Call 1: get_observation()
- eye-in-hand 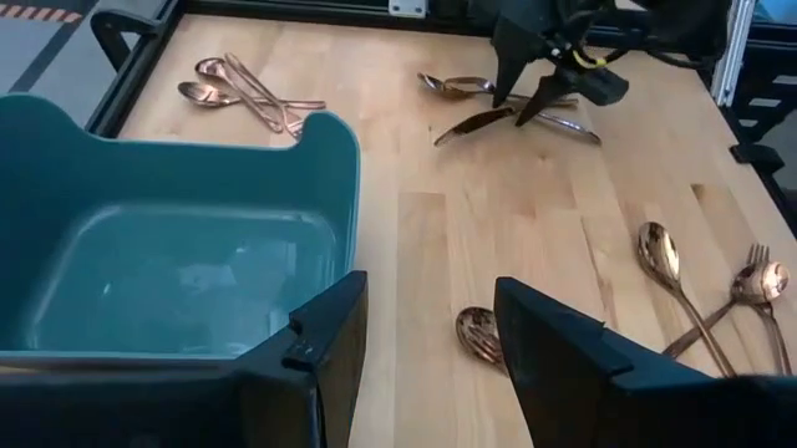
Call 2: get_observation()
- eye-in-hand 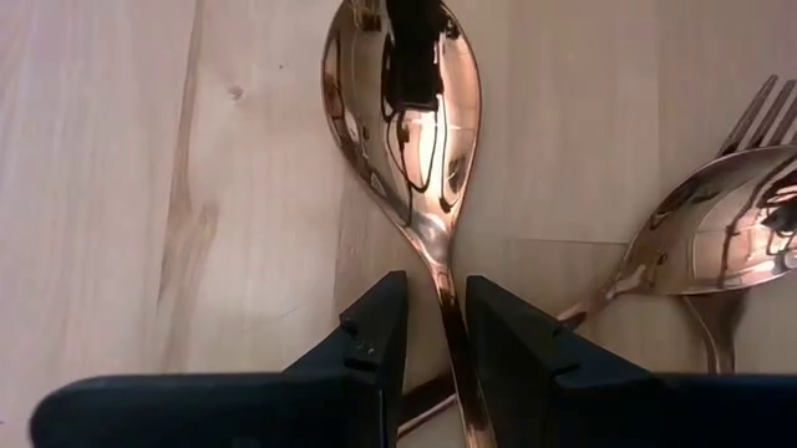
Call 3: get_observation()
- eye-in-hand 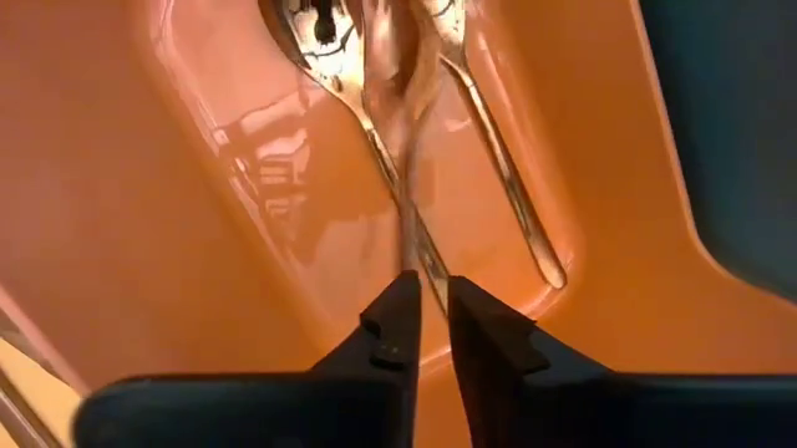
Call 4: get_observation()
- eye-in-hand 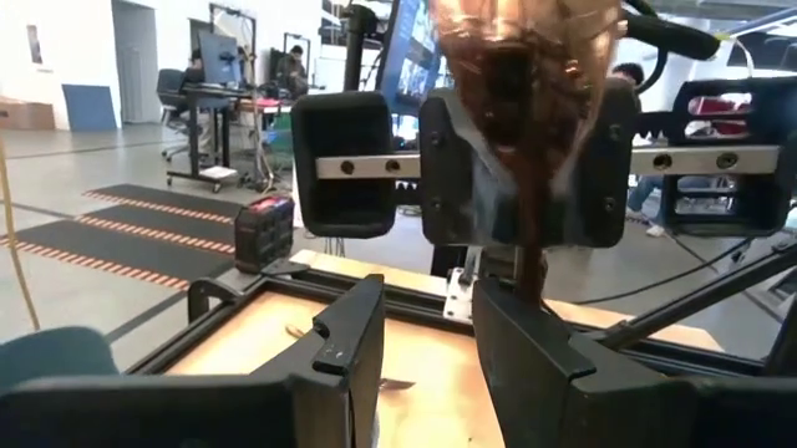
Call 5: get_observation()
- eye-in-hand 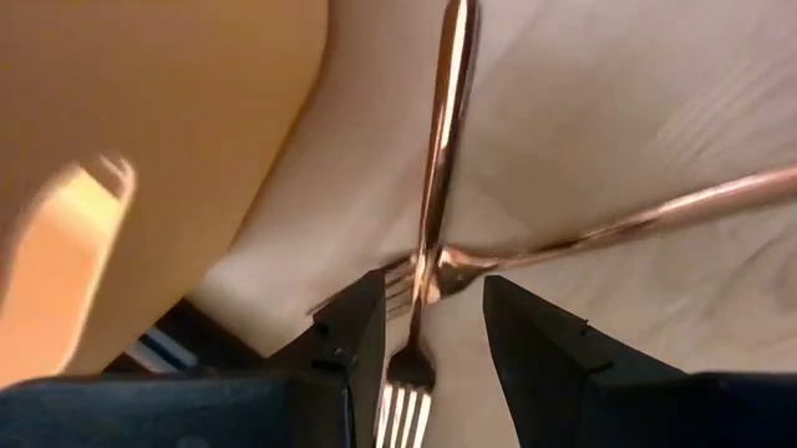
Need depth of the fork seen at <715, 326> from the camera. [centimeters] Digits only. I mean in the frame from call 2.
11.5
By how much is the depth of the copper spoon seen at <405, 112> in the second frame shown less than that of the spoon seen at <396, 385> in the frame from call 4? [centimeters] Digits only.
36.0
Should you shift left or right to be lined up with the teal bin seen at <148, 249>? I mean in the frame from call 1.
left
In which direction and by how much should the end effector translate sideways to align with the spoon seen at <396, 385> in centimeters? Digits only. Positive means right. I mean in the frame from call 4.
-1.7
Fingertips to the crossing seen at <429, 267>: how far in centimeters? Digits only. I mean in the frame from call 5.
4.6
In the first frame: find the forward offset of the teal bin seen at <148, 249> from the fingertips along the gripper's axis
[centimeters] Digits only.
23.1
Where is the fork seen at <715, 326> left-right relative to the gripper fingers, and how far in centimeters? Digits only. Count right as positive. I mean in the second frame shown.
+8.0
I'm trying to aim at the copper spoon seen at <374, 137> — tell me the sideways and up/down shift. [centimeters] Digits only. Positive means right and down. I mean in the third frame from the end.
-2.4, -2.9
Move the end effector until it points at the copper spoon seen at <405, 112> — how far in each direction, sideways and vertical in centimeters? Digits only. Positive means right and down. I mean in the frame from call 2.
-0.9, -4.8
